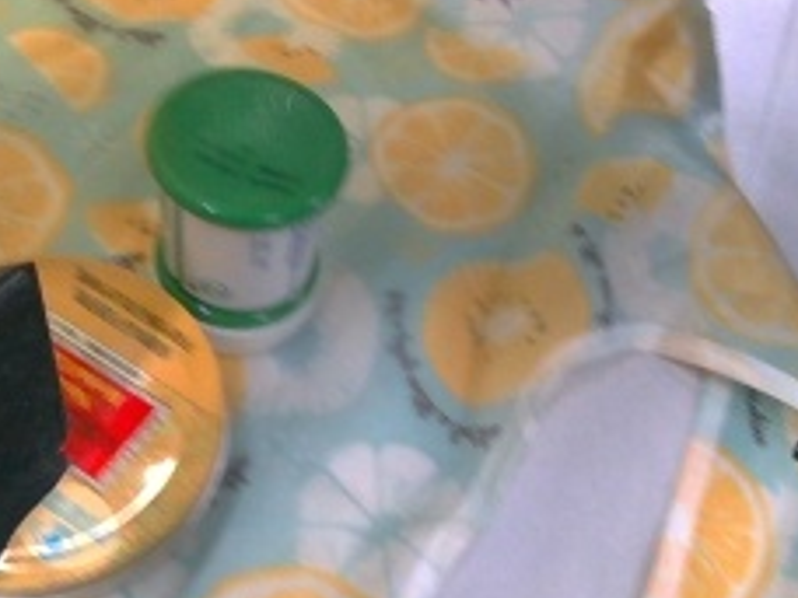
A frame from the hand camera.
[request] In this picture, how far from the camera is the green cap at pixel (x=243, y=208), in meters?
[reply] The green cap at pixel (x=243, y=208) sits about 0.147 m away.
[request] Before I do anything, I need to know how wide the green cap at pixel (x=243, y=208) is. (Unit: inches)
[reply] Around 1.5 in across.
